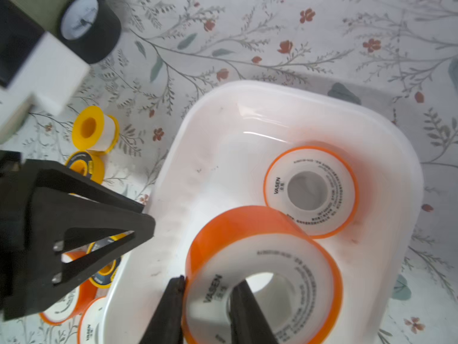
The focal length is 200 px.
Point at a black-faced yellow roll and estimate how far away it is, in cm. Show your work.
Position in the image: (84, 161)
Endpoints: (70, 155), (104, 172)
Apparent size = √((104 - 70)² + (172 - 155)²) = 38 px
Real size ≈ 5.1 cm
Distance = focal length · real size / apparent size = 200 · 5.1 / 38 = 26.8 cm
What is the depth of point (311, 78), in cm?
21.1
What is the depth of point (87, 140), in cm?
26.3
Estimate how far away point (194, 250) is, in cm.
9.3
